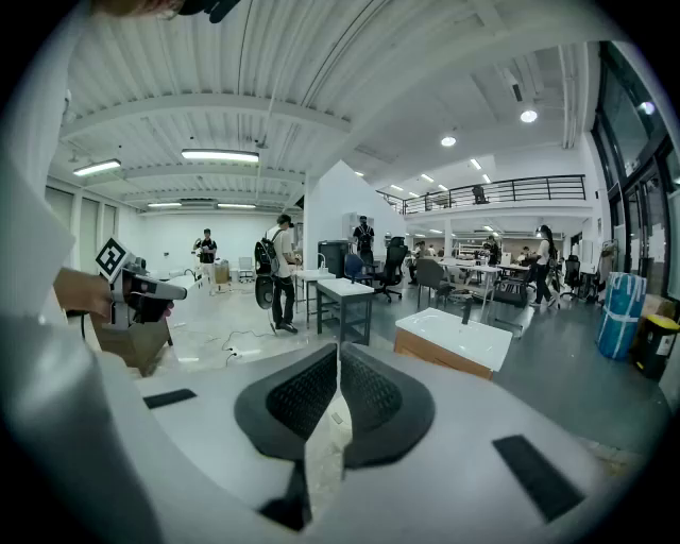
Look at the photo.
[INFO] farther from camera (the spot at pixel (463, 216) vs the spot at pixel (291, 169)): The spot at pixel (463, 216)
[INFO] closer: the spot at pixel (471, 343) or the spot at pixel (395, 191): The spot at pixel (471, 343)
[INFO] the spot at pixel (463, 181) depth from viewpoint: 15.4 feet
[INFO] closer one (the spot at pixel (418, 215), the spot at pixel (410, 335)): The spot at pixel (410, 335)
